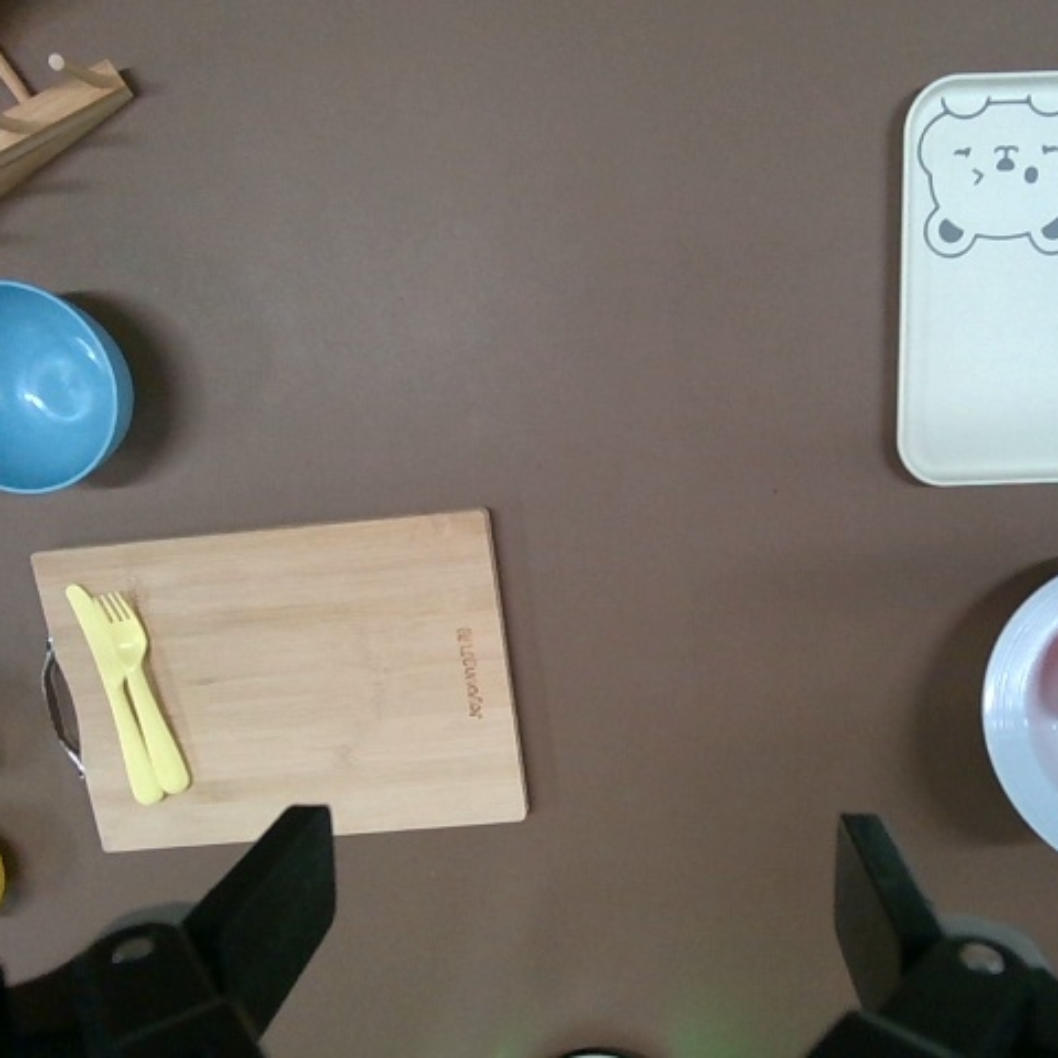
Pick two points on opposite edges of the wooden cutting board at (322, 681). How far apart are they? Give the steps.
True size ≈ 32.4 cm
Opposite edges: (76, 704), (506, 664)
Apparent size = √((506 − 76)² + (704 − 664)²) = 432 px
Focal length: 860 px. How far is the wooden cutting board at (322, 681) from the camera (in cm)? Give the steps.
Depth = focal length × true size ÷ apparent size = 860 × 32.4 ÷ 432 = 64.5 cm
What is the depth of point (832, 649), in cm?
63.1
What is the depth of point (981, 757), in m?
0.650
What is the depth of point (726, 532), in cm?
61.3
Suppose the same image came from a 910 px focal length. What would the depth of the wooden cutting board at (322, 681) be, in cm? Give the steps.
Depth = focal length × true size ÷ apparent size = 910 × 32.4 ÷ 432 = 68.2 cm
